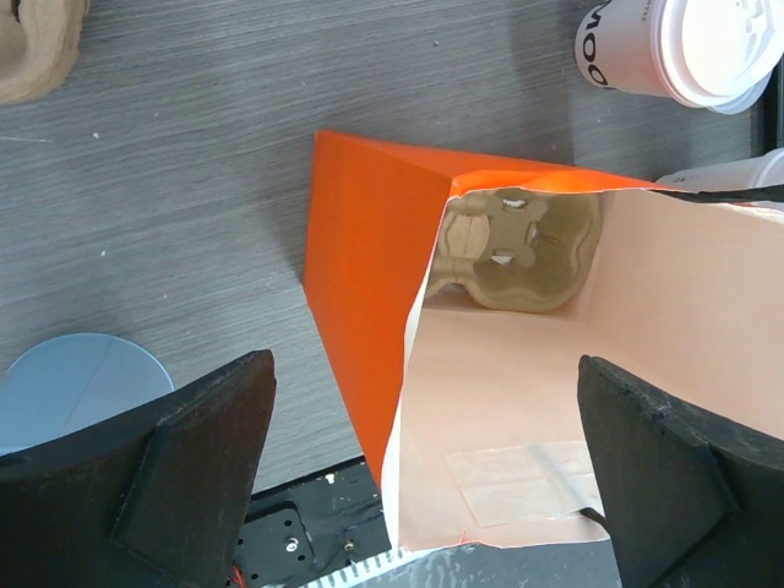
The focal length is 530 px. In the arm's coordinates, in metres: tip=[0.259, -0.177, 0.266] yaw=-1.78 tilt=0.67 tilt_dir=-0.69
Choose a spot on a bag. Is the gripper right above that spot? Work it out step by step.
Bag: pixel (778, 321)
Where the gripper would land: (313, 233)
Error right in the image: about 0.206 m
Error up in the image: about -0.029 m
Image right, in the arm's axes = (cos(yaw), sin(yaw)) = (cos(-1.78), sin(-1.78)) = (-0.208, -0.978)
Image up, in the arm's axes = (-sin(yaw), cos(yaw)) = (0.978, -0.208)
Move = error right * image right + error up * image up = 0.206 * (-0.208, -0.978) + (-0.029) * (0.978, -0.208) = (-0.071, -0.195) m
Target = tip + move = (0.259, -0.177) + (-0.071, -0.195) = (0.188, -0.372) m
Length of the move = sqrt((-0.071)^2 + (-0.195)^2) = 0.208 m
Lined up (within 0.02 m)? 0.208 >= 0.02, so no
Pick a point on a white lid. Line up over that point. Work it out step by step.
White lid: pixel (724, 36)
Where the gripper would land: (313, 233)
Error right in the image: about 0.228 m
Error up in the image: about 0.118 m
Image right, in the arm's axes = (cos(yaw), sin(yaw)) = (cos(-1.78), sin(-1.78)) = (-0.208, -0.978)
Image up, in the arm's axes = (-sin(yaw), cos(yaw)) = (0.978, -0.208)
Move = error right * image right + error up * image up = 0.228 * (-0.208, -0.978) + 0.118 * (0.978, -0.208) = (0.068, -0.248) m
Target = tip + move = (0.259, -0.177) + (0.068, -0.248) = (0.327, -0.425) m
Length of the move = sqrt(0.068^2 + (-0.248)^2) = 0.257 m
Lined up to begin with (within 0.02 m)? 0.257 >= 0.02, so no
